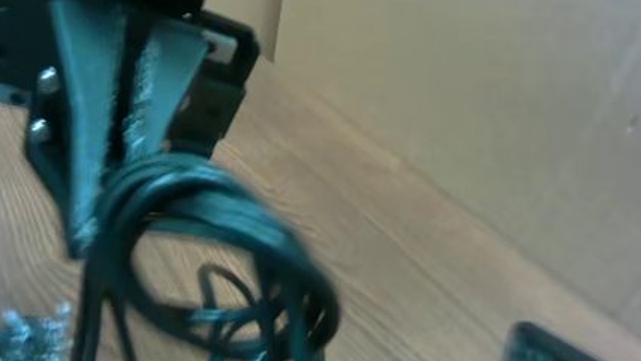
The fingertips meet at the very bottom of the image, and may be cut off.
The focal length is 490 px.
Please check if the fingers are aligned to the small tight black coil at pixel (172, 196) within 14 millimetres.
no
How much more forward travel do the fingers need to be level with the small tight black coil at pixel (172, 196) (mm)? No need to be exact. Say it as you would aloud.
twenty-one millimetres
